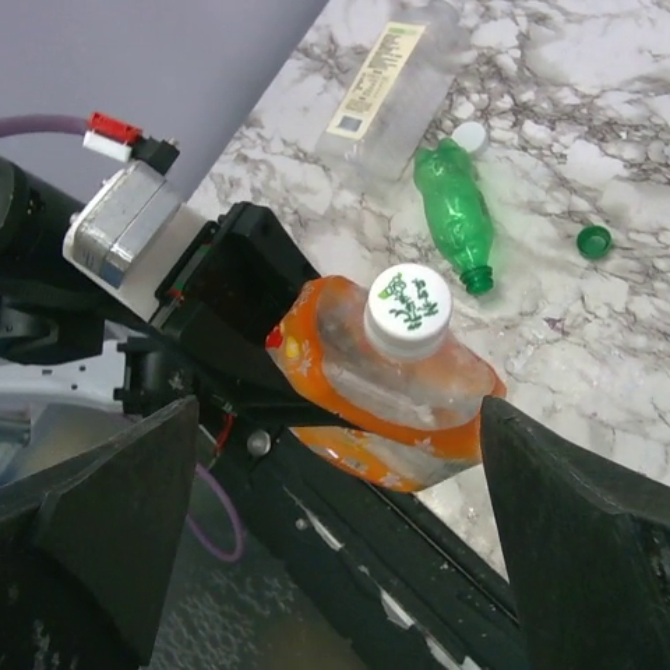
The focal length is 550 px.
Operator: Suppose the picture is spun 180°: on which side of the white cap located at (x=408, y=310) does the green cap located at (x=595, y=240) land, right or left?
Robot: left
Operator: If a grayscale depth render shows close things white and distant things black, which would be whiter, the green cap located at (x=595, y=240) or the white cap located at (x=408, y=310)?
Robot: the white cap
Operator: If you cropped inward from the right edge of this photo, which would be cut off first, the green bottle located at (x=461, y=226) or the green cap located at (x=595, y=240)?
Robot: the green cap
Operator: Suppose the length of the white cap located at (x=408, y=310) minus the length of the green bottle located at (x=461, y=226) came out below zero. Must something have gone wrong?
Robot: no
